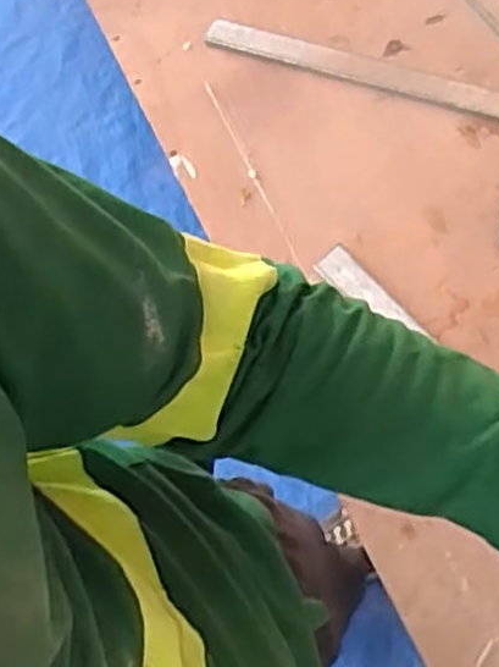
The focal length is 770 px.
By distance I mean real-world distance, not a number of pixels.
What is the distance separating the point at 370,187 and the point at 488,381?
46.0 centimetres

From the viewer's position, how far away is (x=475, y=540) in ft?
2.241

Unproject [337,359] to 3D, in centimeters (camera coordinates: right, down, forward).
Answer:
(4.3, 1.1, 38.0)

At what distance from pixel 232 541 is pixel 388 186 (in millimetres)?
439

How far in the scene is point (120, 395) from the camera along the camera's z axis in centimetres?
34.9

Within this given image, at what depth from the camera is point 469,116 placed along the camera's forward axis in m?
0.799

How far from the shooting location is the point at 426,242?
775mm

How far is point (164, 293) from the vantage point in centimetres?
34.3

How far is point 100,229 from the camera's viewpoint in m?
0.329

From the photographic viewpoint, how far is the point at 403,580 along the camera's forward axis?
0.708 metres

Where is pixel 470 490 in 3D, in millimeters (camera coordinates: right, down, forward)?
(105, 71, 376)

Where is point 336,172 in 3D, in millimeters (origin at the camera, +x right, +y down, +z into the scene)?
(93, -172, 814)

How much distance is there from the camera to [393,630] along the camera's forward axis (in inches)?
52.11

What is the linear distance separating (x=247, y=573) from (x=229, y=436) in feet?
0.332

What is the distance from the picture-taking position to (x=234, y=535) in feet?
1.604
